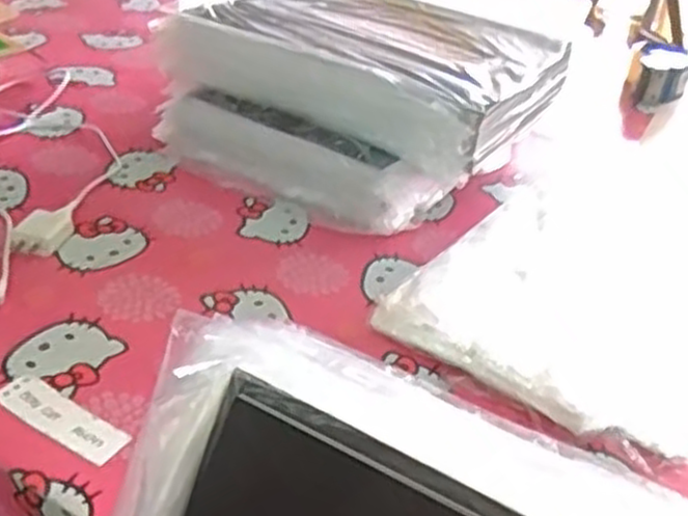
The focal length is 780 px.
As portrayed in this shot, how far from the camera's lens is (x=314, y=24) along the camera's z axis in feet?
2.97

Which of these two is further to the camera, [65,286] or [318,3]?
[318,3]

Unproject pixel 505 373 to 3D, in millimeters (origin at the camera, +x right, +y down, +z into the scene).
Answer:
(127, 90, 602)

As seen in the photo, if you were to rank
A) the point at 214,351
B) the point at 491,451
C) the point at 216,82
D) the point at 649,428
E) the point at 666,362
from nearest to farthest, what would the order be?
the point at 491,451, the point at 214,351, the point at 649,428, the point at 666,362, the point at 216,82

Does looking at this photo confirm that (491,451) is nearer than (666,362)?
Yes

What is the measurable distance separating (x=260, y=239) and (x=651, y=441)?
1.330 feet

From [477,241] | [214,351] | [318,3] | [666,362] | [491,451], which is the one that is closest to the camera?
[491,451]

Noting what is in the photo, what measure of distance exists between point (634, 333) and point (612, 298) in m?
0.05

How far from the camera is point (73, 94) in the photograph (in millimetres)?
998

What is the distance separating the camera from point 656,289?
28.33 inches

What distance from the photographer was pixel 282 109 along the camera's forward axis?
2.710 feet

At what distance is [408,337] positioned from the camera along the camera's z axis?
637 millimetres

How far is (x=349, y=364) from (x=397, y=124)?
1.305ft

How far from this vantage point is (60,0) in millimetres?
1292

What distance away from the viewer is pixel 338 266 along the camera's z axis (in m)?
0.74

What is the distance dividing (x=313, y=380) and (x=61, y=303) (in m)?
0.34

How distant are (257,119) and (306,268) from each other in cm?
18.5

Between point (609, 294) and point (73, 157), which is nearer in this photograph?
point (609, 294)

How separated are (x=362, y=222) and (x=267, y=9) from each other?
0.31 meters

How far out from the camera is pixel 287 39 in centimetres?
84.9

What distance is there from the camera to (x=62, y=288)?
0.69 m

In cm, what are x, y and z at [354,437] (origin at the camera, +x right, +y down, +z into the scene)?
(0.6, 8.7, 38.0)

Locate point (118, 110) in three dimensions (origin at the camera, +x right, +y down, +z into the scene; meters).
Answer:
(-0.273, -0.180, 0.993)
